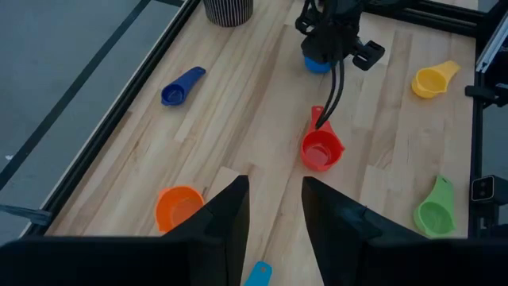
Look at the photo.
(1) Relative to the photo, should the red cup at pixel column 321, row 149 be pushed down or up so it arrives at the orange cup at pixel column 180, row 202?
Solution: down
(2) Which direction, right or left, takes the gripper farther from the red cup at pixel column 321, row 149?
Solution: left
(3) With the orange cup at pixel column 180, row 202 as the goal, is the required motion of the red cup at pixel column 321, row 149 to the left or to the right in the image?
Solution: left
